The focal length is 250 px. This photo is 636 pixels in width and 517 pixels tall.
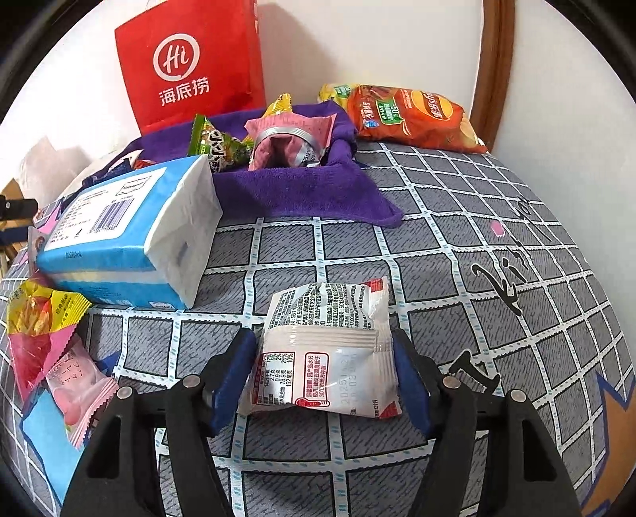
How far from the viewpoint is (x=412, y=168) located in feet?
0.75

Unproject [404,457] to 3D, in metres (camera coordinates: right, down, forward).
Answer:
(0.035, 0.080, 0.078)

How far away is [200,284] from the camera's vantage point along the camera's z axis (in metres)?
0.14

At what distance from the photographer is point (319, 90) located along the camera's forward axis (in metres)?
0.39

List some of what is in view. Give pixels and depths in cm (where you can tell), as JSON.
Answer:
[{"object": "blue tissue pack", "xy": [127, 238], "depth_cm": 8.9}, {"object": "white snack packet", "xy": [324, 358], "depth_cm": 9.3}, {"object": "grey checked cover", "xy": [456, 254], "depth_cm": 15.2}, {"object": "orange chips bag", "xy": [413, 119], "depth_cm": 25.2}, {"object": "red paper bag", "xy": [191, 63]}]

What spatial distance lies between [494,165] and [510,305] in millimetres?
256

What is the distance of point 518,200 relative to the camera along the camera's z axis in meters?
0.21

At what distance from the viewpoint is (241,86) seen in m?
0.27

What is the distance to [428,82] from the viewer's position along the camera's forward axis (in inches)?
14.48

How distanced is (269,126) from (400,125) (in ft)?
0.55

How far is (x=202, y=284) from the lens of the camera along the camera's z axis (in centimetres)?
14.1

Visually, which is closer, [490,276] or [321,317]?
[321,317]

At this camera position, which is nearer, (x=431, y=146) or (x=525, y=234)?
(x=525, y=234)

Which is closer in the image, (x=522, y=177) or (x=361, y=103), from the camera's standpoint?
(x=361, y=103)

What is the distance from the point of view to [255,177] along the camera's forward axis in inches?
6.10

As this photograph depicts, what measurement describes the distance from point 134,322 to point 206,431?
0.344 feet

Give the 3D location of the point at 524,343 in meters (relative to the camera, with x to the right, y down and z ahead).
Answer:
(0.123, 0.045, 0.106)

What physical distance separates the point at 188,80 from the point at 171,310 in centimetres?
35.6
